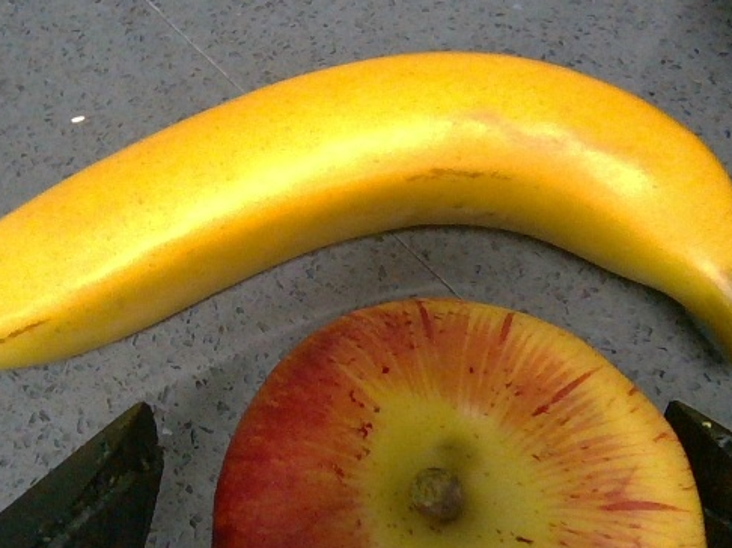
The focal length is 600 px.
Q: Using depth, how far is pixel [67, 36] from pixel [410, 419], in inches? Round it. Answer in a sentence.
A: The distance of pixel [67, 36] from pixel [410, 419] is about 8 inches.
Q: Using depth, how far is pixel [136, 68] from pixel [451, 12], in inches? Round it. Answer in a sentence.
A: The distance of pixel [136, 68] from pixel [451, 12] is about 4 inches.
Q: Using depth, how far is pixel [618, 541] from pixel [342, 243], in inches? Round it. Answer in a sentence.
A: The distance of pixel [618, 541] from pixel [342, 243] is about 4 inches.
Q: How far does pixel [377, 339] lie from the point of view of this shot, in inches? Round it. Answer in a sentence.
A: Along the camera's viewing axis, pixel [377, 339] is 3 inches out.
Q: Camera-to-pixel [67, 36] range, in inches? Round it. Answer in a sentence.
A: In this image, the depth of pixel [67, 36] is roughly 8 inches.
Q: From where this photo was taken, how far away is pixel [451, 12], in inches? Round it. Answer in a sentence.
A: Measured from the camera, pixel [451, 12] is 8 inches away.
Q: Find the depth of pixel [410, 419]. [inches] Round it. Answer in a sentence.
A: The depth of pixel [410, 419] is 3 inches.
Q: Give me the depth of pixel [136, 68]. [inches] Round it. Answer in a sentence.
A: The camera sees pixel [136, 68] at a depth of 8 inches.
